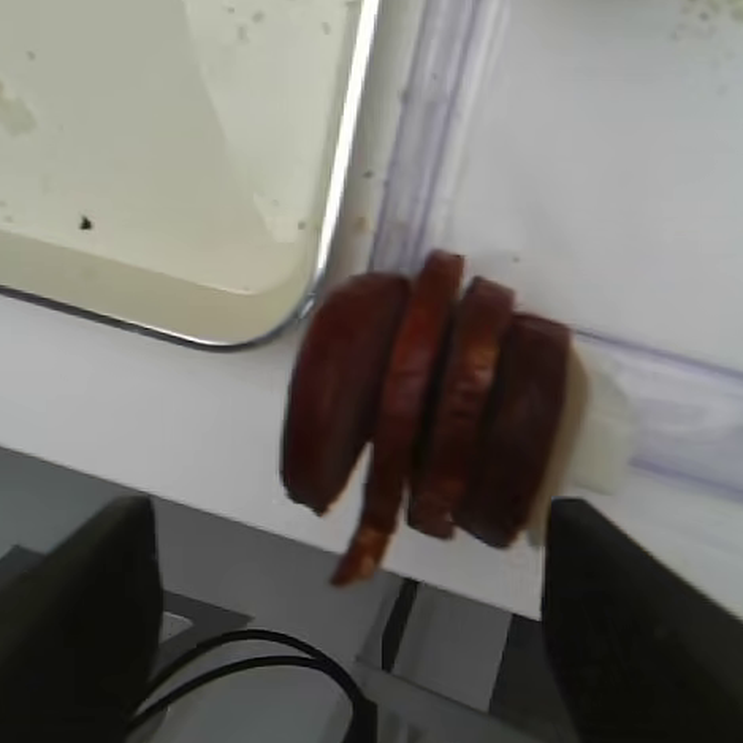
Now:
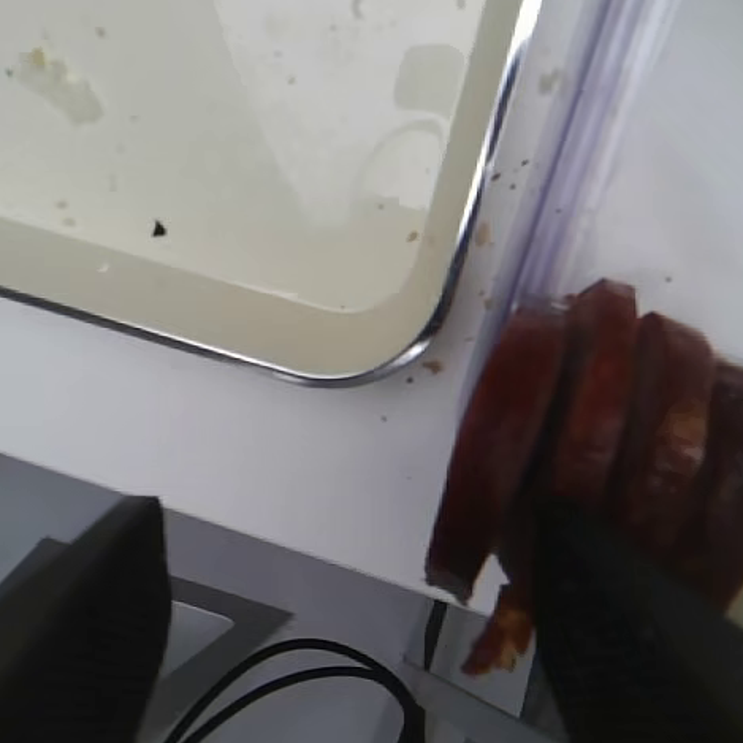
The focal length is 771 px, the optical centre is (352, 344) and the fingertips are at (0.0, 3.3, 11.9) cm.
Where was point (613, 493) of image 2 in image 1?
[430, 414]
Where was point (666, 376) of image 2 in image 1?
[471, 319]
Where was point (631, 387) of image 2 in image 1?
[444, 328]
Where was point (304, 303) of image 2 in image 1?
[213, 286]
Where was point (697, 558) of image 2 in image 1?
[499, 467]
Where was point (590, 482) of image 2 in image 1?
[404, 401]
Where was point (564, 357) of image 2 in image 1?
[397, 308]
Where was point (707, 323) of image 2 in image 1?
[548, 297]
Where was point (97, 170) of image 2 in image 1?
[31, 173]
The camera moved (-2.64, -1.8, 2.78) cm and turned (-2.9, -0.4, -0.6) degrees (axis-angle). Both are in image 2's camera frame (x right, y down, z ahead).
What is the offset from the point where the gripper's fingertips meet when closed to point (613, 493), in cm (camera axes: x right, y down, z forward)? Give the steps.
Match in image 1: (430, 414)
Lens distortion: small
With the camera's turn undone = (430, 414) rotated by (2.9, 0.4, 0.6) degrees = (435, 376)
Disparity in x = 435 - 613 = -178 px
Pixels from centre = 435 - 352 = 83 px
Depth = (focal length * move right - pixels from centre * move ahead) / disparity = (771 * (-2.64) - 83 * 2.78) / (-178) = (-2035.44 - 230.74) / (-178) = -2266.18 / (-178) = 12.7 cm
Right of the camera = (x - centre x) * depth / focal length = (613 - 352) * 12.7 / 771 = 4.3 cm
Down from the camera = (y - centre y) * depth / focal length = (493 - 344) * 12.7 / 771 = 2.5 cm
Offset = (right, down, depth) - fingertips = (4.3, 2.5, 12.7) - (0.0, 3.3, 11.9) = (4.3, -0.8, 0.8) cm
Between the fingers? maybe
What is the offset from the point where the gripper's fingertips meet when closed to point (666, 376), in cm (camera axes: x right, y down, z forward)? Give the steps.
Match in image 1: (471, 319)
Lens distortion: small
With the camera's turn undone = (471, 319) rotated by (2.9, 0.4, 0.6) degrees = (477, 281)
Disparity in x = 477 - 666 = -189 px
Pixels from centre = 477 - 352 = 125 px
Depth = (focal length * move right - pixels from centre * move ahead) / disparity = (771 * (-2.64) - 125 * 2.78) / (-189) = (-2035.44 - 347.5) / (-189) = -2382.94 / (-189) = 12.6 cm
Right of the camera = (x - centre x) * depth / focal length = (666 - 352) * 12.6 / 771 = 5.1 cm
Down from the camera = (y - centre y) * depth / focal length = (376 - 344) * 12.6 / 771 = 0.5 cm
Offset = (right, down, depth) - fingertips = (5.1, 0.5, 12.6) - (0.0, 3.3, 11.9) = (5.1, -2.8, 0.7) cm
Between the fingers? no
